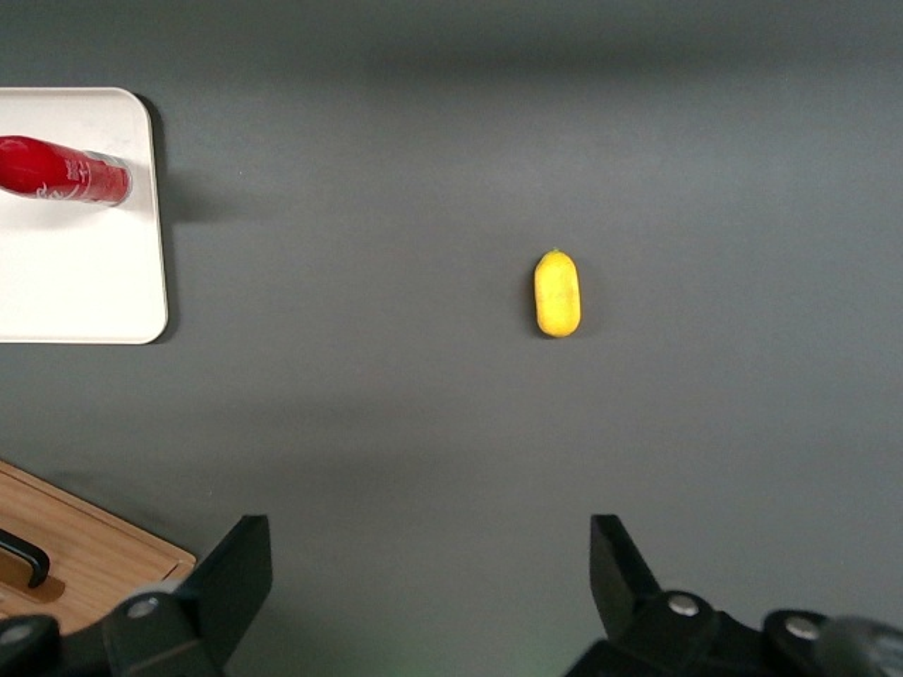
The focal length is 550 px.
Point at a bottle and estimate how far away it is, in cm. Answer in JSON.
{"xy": [43, 169], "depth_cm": 45.8}
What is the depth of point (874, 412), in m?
0.599
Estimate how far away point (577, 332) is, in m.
0.591
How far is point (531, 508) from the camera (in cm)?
62.6
